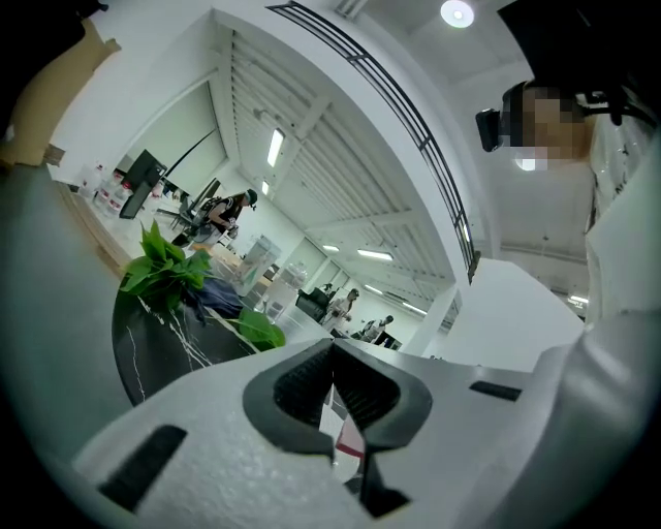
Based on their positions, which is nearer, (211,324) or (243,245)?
(211,324)

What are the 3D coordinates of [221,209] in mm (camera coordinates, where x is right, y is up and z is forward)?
(-1279, 638, 1553)

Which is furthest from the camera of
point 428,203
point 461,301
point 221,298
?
point 461,301

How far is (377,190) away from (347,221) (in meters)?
1.408

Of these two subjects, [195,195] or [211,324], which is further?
[195,195]

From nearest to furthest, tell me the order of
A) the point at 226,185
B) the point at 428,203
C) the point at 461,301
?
1. the point at 428,203
2. the point at 461,301
3. the point at 226,185

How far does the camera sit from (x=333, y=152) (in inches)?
83.67

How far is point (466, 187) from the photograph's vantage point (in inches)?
110.15

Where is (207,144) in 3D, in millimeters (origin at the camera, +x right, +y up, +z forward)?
(-3027, 2928, 2638)

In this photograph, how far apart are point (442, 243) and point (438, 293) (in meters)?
1.085

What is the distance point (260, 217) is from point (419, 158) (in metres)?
5.276

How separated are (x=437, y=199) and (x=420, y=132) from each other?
1.091 m

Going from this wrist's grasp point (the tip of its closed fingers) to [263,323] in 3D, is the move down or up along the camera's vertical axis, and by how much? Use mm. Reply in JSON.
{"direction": "down", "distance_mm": 64}

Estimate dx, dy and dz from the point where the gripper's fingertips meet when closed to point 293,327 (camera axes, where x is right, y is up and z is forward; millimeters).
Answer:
(-137, -168, 403)

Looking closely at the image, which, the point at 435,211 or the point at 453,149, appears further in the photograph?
the point at 453,149

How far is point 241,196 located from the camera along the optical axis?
1682mm

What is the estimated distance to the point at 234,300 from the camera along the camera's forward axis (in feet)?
1.107

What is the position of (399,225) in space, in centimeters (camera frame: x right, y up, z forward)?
(121.3, 67.4, 260.2)

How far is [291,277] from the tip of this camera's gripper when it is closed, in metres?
0.315

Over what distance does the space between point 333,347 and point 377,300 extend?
5.518 m

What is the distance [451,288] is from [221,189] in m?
6.994

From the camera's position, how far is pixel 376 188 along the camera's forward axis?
7.433 feet

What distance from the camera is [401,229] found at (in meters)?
2.653

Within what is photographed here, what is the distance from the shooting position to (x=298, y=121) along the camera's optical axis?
183.0cm

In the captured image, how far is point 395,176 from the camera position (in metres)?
1.585

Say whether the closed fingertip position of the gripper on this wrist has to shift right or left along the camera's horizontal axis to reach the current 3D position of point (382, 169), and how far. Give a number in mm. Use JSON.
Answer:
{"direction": "right", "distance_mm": 694}

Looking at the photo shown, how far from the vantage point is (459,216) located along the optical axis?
240.6 centimetres
